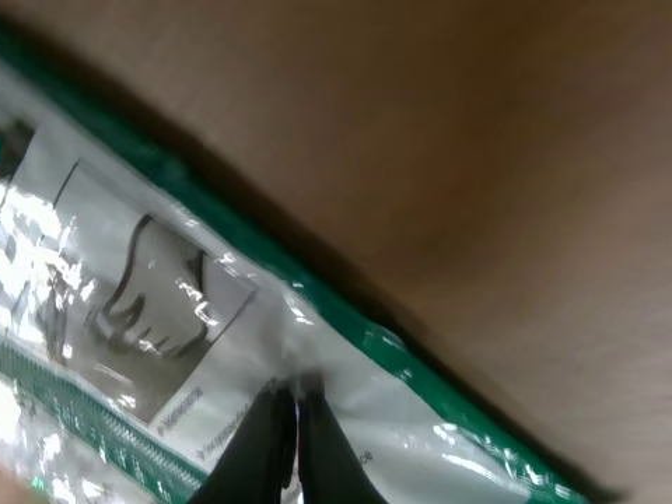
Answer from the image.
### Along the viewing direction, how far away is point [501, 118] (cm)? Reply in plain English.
From where the picture was taken, point [501, 118] is about 6.5 cm away.

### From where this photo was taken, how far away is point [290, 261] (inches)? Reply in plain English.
The camera sees point [290, 261] at a depth of 3.3 in.

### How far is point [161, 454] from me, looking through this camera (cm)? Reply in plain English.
Point [161, 454] lies at roughly 11.4 cm from the camera.

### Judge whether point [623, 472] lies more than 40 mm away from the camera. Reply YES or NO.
YES

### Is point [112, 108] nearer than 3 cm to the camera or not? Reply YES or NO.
NO

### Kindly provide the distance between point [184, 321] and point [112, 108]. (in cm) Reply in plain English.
The distance separating point [184, 321] and point [112, 108] is roughly 4.5 cm.

